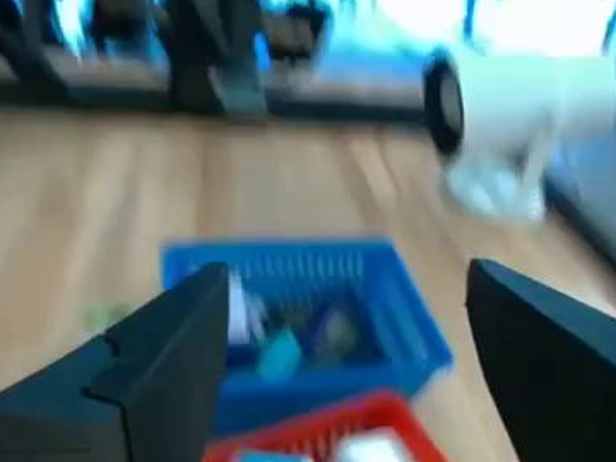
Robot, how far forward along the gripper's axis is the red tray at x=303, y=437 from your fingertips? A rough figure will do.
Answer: The red tray is 11 centimeters ahead.
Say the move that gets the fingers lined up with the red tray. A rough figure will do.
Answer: 1 centimeter to the left and 14 centimeters down, roughly.
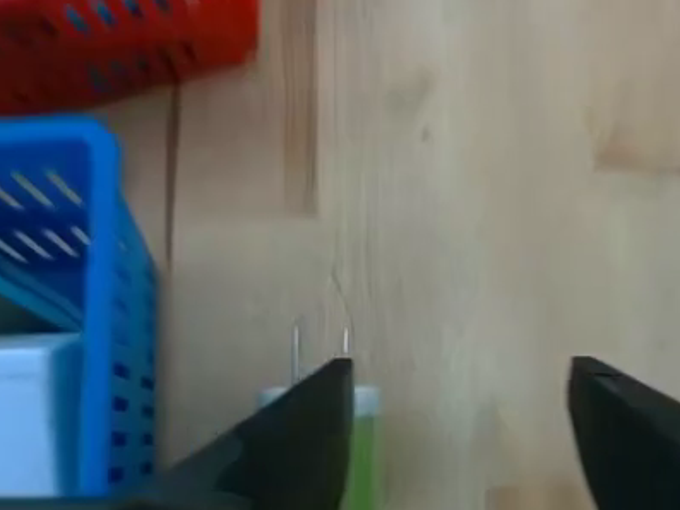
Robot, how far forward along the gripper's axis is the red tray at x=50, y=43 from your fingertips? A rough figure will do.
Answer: The red tray is 6 centimeters ahead.
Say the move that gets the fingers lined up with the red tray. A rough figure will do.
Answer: 11 centimeters to the left and 7 centimeters up, roughly.
